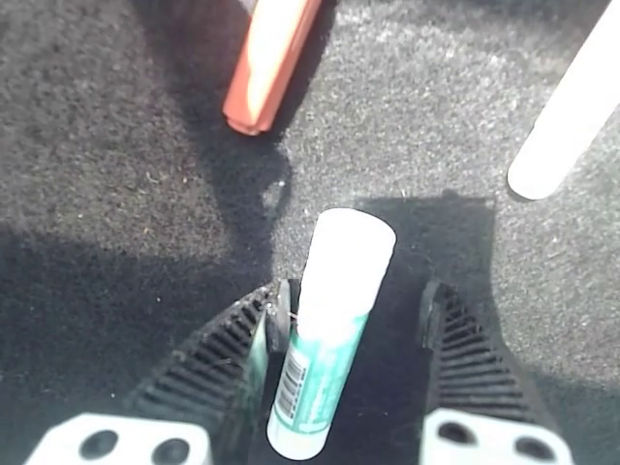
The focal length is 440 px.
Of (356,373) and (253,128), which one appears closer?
(253,128)

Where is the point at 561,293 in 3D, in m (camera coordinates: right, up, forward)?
(0.071, -0.018, 0.131)

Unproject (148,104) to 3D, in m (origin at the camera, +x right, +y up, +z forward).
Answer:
(-0.044, 0.033, 0.112)

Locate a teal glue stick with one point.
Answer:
(329, 321)

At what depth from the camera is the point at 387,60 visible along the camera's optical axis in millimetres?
106

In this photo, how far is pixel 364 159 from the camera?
4.57 inches

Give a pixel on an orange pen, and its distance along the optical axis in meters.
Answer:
(272, 58), 0.099 meters

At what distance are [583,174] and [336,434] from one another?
11.7 centimetres

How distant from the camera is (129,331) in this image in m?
0.142

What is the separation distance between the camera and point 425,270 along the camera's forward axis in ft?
0.425

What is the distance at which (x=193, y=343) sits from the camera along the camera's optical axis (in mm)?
102

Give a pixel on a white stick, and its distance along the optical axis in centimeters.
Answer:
(572, 116), 10.6 centimeters

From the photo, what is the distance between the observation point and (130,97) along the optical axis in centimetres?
11.1

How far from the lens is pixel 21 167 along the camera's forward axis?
12.0 centimetres

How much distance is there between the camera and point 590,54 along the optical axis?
0.335 feet

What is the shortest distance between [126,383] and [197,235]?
6.4 cm

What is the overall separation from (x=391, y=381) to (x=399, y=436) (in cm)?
2.6

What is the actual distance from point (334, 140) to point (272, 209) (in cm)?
2.6
